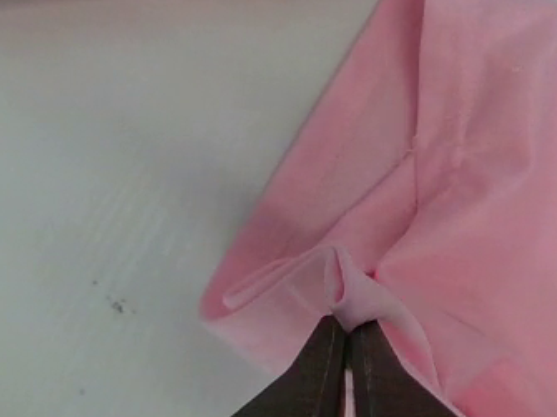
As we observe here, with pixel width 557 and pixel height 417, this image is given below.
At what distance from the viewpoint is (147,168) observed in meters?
0.246

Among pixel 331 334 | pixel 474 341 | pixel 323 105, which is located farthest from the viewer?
pixel 323 105

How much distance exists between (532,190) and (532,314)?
0.044 m

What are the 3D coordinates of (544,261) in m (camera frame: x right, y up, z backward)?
(0.094, -0.019, -0.222)

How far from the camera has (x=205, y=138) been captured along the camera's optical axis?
24.6cm

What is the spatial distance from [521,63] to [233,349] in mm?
147

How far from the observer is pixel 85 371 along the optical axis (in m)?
0.239

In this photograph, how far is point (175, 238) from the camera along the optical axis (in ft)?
0.795

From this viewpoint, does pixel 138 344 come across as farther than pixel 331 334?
Yes

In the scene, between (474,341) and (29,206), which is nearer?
(474,341)

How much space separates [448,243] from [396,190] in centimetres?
2.7

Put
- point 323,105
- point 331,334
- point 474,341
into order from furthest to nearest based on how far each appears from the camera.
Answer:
point 323,105
point 474,341
point 331,334

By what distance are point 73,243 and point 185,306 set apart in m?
0.046

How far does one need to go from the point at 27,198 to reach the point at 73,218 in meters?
0.018

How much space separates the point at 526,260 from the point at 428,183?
0.145ft

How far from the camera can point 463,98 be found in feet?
0.770

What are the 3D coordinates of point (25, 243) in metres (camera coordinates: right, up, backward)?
(-0.090, -0.013, -0.245)

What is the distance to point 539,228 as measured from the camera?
22.3 cm

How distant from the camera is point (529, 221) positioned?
223 millimetres

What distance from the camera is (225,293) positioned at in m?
0.237

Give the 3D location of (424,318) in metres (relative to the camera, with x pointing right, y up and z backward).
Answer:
(0.050, -0.038, -0.219)

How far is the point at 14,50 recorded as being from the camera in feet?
0.832

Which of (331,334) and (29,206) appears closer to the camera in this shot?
(331,334)
